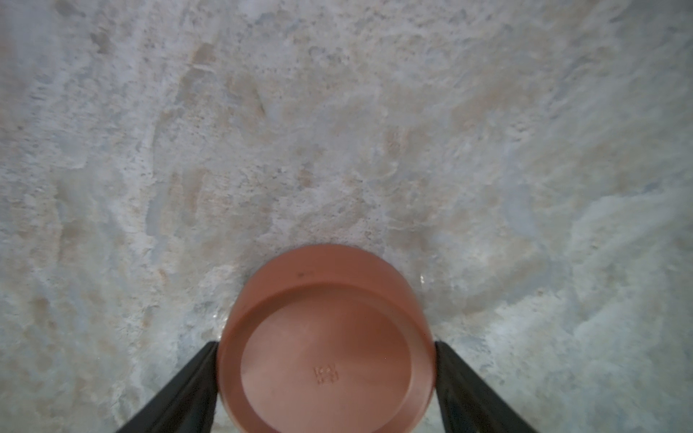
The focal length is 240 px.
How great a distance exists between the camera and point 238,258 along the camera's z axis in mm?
101

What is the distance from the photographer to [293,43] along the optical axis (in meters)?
0.08

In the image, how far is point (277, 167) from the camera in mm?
90

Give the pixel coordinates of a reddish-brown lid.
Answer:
(326, 337)

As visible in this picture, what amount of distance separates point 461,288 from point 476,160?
49 millimetres

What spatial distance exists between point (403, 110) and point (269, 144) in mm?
48

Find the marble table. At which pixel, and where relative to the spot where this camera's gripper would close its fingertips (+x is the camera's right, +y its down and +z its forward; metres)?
(338,131), offset (0.002, -0.079, -0.010)

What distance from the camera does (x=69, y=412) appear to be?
132mm

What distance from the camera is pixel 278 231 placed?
9.7 centimetres

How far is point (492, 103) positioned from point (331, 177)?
0.06 m

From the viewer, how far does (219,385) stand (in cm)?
8.2

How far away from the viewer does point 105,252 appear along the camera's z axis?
0.337 feet

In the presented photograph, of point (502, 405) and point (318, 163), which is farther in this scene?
point (318, 163)

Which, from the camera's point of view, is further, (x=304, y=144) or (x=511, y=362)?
(x=511, y=362)

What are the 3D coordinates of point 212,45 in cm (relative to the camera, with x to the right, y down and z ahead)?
(-3.9, -5.2, 7.9)

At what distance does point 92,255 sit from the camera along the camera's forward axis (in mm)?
103

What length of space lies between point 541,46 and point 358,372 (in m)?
0.11

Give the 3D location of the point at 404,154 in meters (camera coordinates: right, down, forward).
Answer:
(0.026, -0.021, 0.087)
